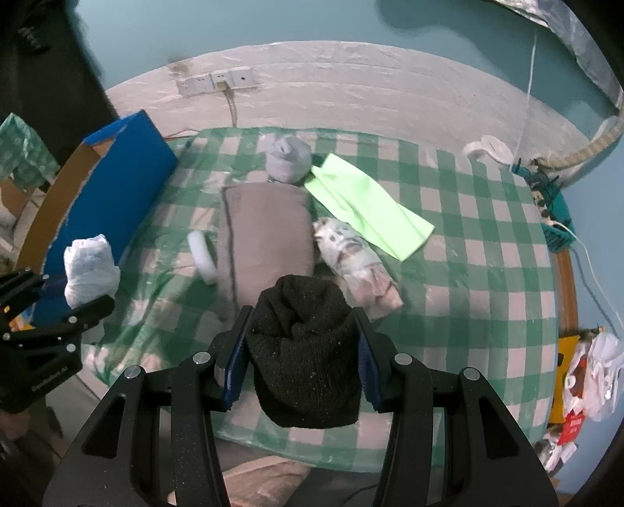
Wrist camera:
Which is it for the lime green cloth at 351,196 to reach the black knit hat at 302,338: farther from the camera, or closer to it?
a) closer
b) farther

a

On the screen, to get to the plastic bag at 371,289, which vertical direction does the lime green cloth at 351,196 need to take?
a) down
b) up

a

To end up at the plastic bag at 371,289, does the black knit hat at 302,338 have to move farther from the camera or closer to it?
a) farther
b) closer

a

